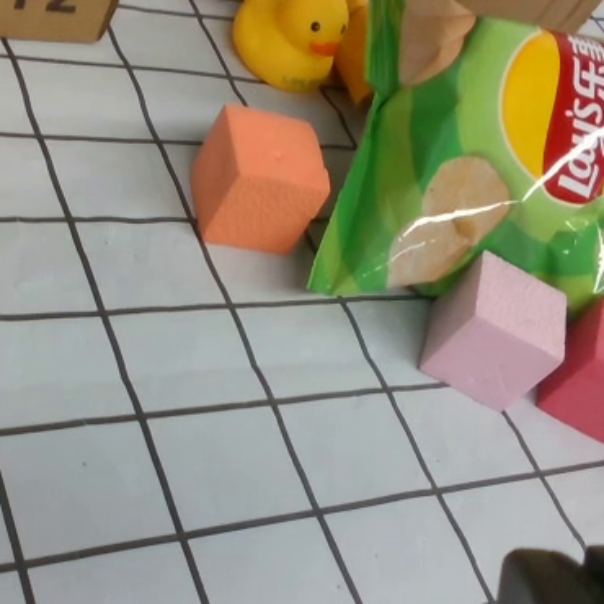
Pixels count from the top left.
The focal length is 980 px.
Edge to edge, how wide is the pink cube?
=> It measures about 5.1 cm.
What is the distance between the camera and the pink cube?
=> Estimated at 34.5 cm.
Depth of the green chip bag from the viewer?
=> That's 34.5 cm.
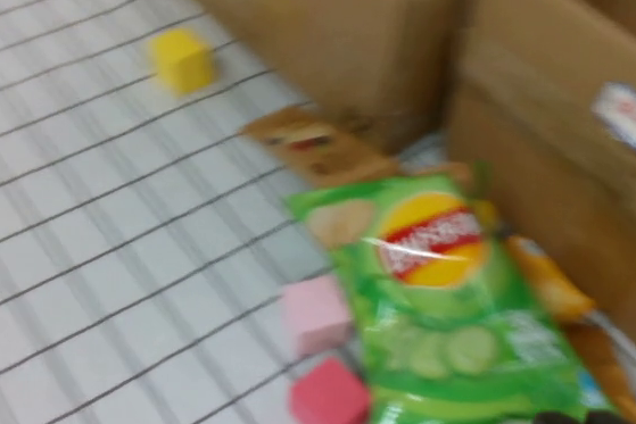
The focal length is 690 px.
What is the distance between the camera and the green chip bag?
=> Estimated at 38.3 cm.
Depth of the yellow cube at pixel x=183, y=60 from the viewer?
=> That's 53.9 cm.
